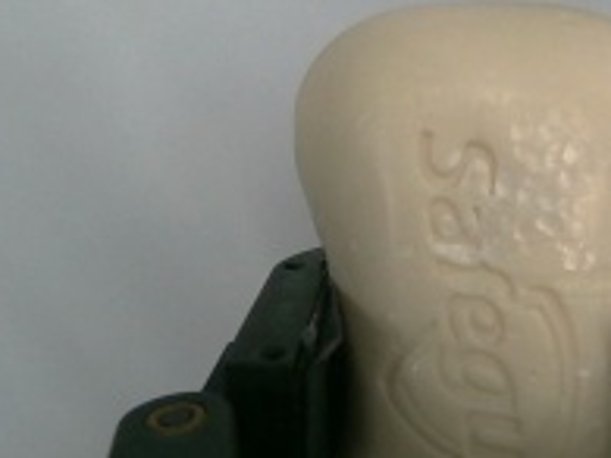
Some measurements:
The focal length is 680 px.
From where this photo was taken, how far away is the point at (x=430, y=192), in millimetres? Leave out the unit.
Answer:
70
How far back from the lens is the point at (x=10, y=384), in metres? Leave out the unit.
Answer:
0.177
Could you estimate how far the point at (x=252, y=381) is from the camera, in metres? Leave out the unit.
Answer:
0.069
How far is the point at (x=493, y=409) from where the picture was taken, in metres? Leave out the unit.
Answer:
0.069
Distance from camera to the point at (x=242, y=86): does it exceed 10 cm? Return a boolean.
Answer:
true
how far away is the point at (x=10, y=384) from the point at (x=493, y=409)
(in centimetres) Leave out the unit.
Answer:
14.2
